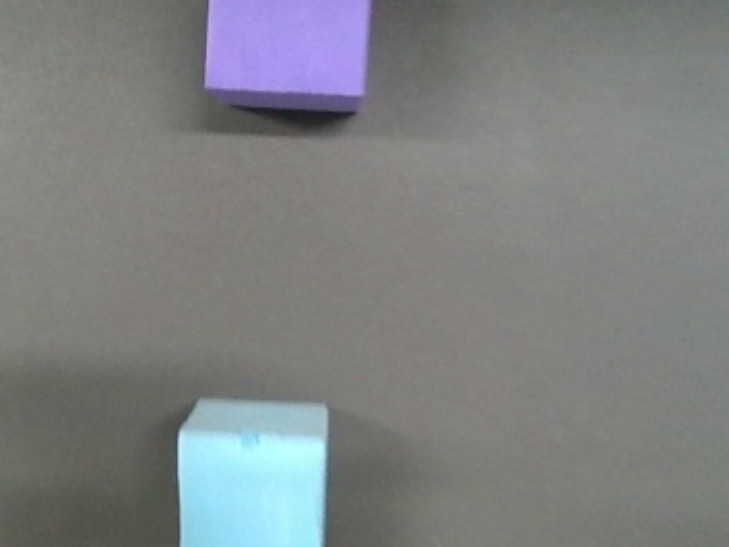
Is pixel (575,114) in excess of 20 cm from the lens? Format: JSON
Answer: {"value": true}
I want to know how far pixel (558,539) is from the camera. Measure in centimeters. Format: JSON
Answer: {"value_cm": 38.8}
Which is at a greater distance from the camera, the purple block located at (288,15) or pixel (504,413)? Format: JSON
Answer: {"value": "pixel (504,413)"}
Range to the blue block located at (255,490)? Measure in centimeters. Format: JSON
Answer: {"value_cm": 31.5}
what is distance of pixel (329,263) to the camera
Measure in centimeters. Format: JSON
Answer: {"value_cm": 37.4}
